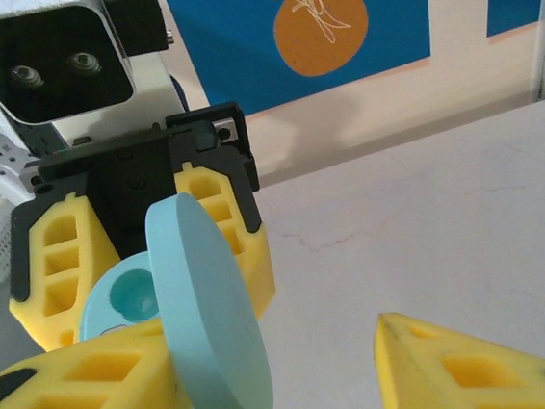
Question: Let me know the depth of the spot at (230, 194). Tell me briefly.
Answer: From the lens, the spot at (230, 194) is about 5.3 in away.

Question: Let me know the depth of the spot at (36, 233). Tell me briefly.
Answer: From the lens, the spot at (36, 233) is about 5.0 in away.

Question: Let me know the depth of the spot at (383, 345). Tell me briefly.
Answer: From the lens, the spot at (383, 345) is about 3.4 in away.

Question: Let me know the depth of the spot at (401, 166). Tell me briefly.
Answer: From the lens, the spot at (401, 166) is about 26.0 in away.

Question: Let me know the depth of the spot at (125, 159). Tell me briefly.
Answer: From the lens, the spot at (125, 159) is about 6.0 in away.

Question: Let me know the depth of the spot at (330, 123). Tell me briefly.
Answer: From the lens, the spot at (330, 123) is about 28.9 in away.

